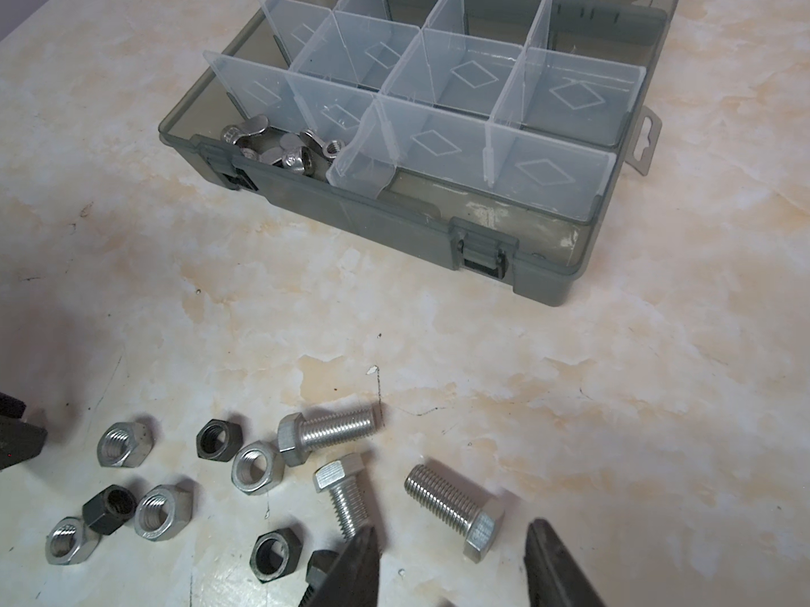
Of the two ends of the x-interval covering the silver screw near (475,519) and the hex nut near (111,507), which, left or right, is set by the hex nut near (111,507)?
left
If a vertical line swept across the image from left to right, which would it hit last: the hex nut near (111,507) or the silver screw near (475,519)?
the silver screw
